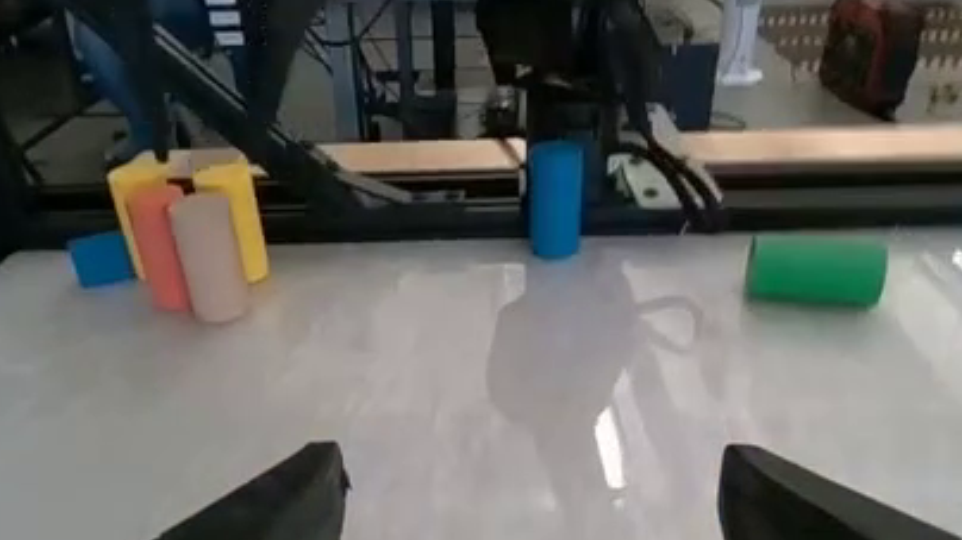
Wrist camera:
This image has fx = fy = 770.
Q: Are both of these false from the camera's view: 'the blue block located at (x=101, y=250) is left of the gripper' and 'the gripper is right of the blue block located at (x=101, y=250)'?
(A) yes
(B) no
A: B
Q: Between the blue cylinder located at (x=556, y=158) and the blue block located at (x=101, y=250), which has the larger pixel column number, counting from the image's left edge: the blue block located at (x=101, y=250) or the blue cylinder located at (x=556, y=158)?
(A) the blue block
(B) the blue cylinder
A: B
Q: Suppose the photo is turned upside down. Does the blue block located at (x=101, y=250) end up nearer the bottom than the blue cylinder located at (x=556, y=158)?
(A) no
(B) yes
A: A
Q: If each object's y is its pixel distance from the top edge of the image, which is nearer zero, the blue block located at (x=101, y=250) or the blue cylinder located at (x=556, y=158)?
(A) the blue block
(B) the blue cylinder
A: B
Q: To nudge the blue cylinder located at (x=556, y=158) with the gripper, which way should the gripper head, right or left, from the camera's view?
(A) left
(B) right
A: B
